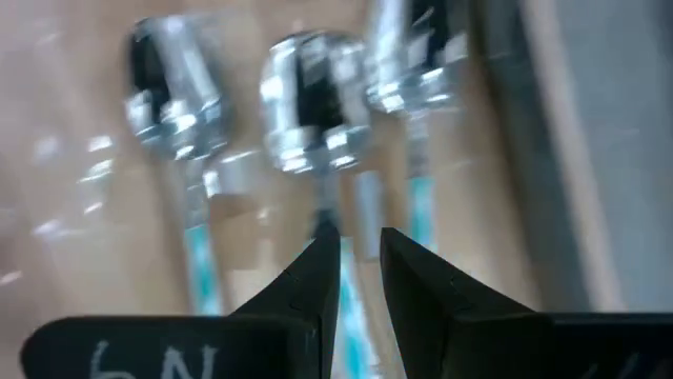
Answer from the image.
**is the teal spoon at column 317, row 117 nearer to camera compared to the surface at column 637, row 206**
yes

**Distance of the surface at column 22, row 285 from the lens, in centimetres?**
15.6 cm

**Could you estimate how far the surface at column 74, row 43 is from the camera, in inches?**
6.1 in

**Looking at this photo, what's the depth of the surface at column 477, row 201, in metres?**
0.163 m

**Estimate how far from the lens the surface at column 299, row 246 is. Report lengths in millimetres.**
161 mm

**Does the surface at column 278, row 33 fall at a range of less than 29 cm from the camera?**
yes

